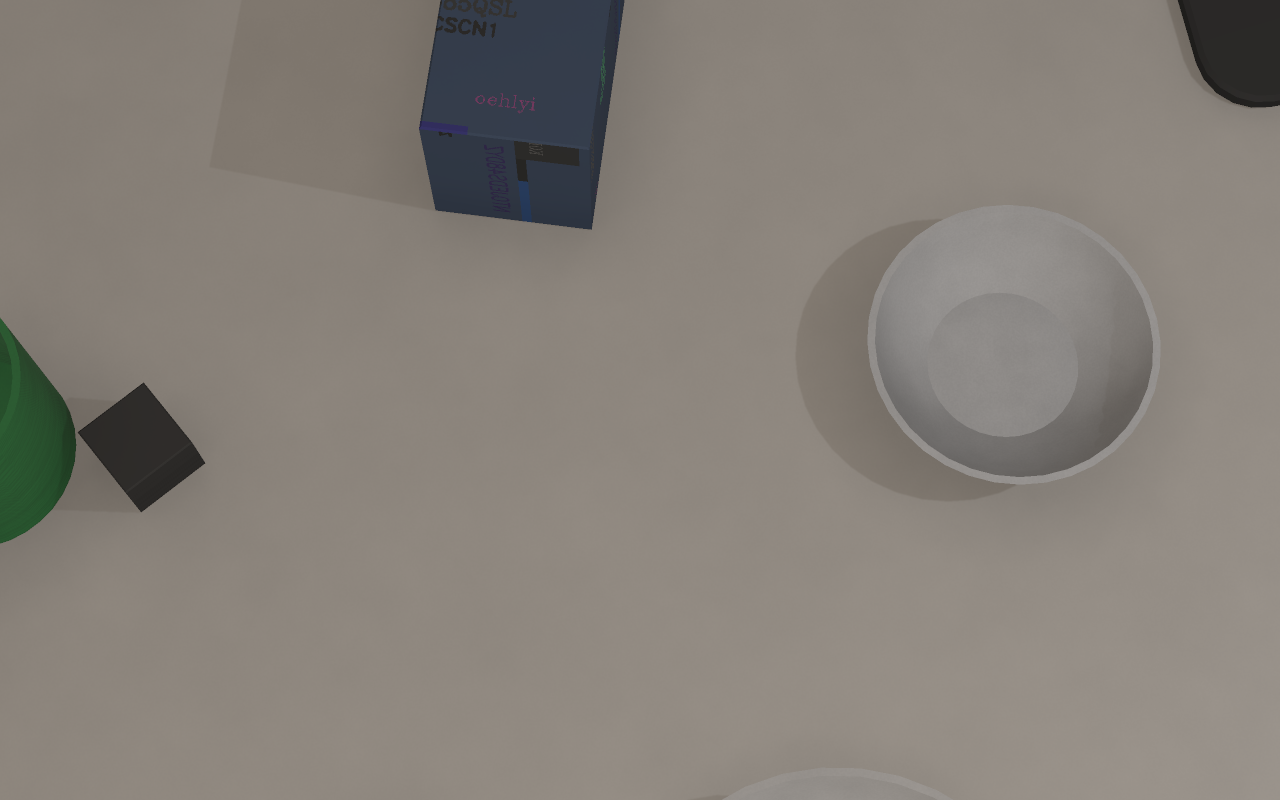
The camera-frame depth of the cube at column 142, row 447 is 93 centimeters.
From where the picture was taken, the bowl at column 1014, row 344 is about 97 centimeters away.
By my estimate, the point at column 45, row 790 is 92 centimeters from the camera.
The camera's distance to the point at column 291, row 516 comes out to 96 centimeters.
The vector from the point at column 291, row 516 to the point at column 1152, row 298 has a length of 36 centimeters.
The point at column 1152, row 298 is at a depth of 99 centimeters.
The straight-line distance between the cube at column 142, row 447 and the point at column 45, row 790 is 14 centimeters.
